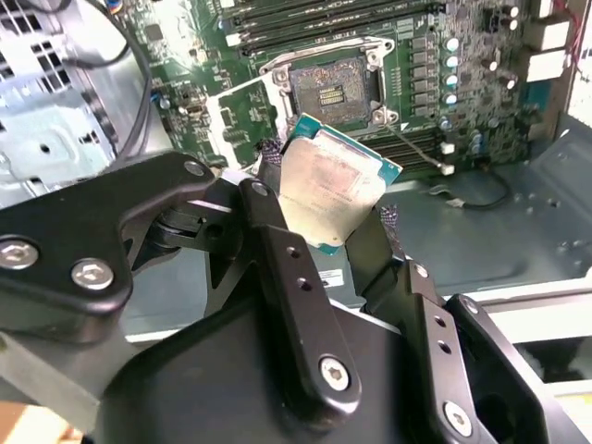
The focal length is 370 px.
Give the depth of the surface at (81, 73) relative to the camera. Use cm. 30.0 cm
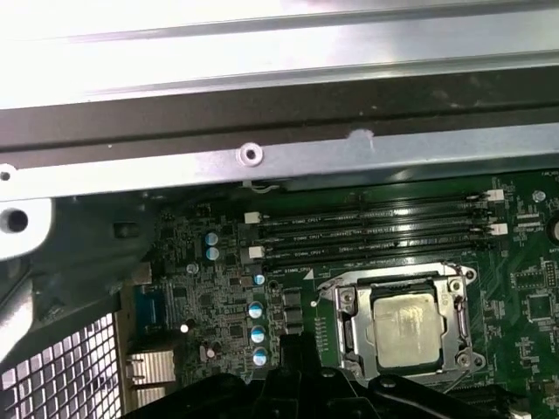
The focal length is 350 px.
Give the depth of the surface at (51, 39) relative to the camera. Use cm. 23.9 cm
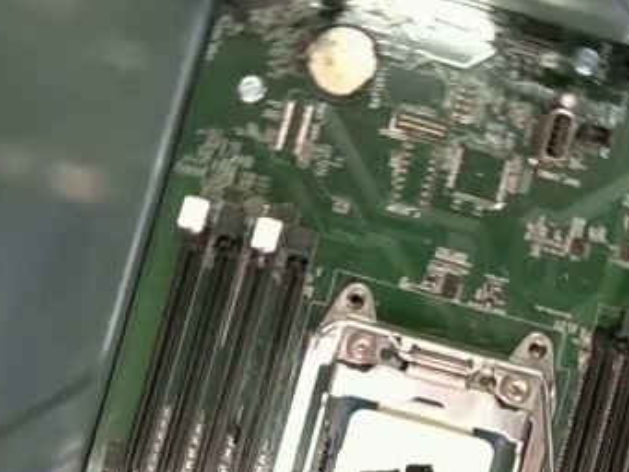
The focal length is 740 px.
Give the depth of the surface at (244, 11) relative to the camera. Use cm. 21.7 cm
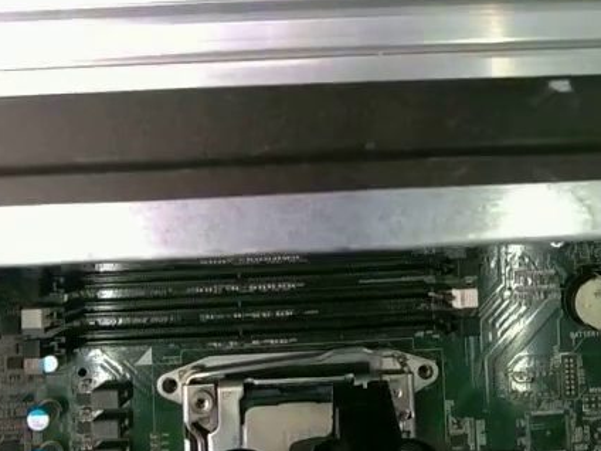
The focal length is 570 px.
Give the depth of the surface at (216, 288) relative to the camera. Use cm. 21.0 cm
